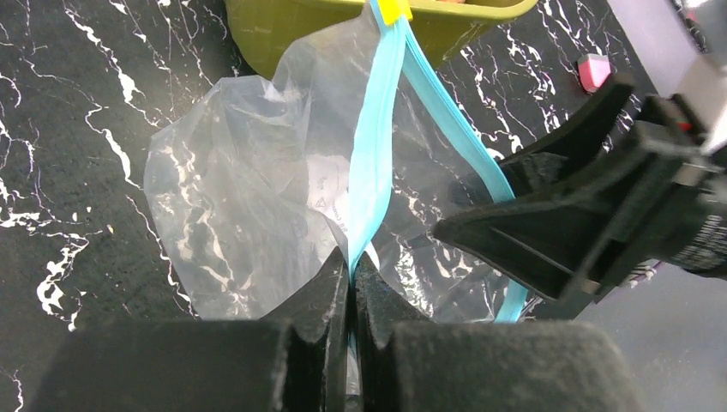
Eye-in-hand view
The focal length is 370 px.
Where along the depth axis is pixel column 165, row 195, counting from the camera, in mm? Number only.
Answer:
340
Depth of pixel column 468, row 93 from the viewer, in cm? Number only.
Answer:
48.0
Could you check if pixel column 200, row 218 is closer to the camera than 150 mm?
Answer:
no
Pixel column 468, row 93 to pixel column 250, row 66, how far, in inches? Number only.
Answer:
10.8
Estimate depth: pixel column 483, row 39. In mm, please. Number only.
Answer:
505
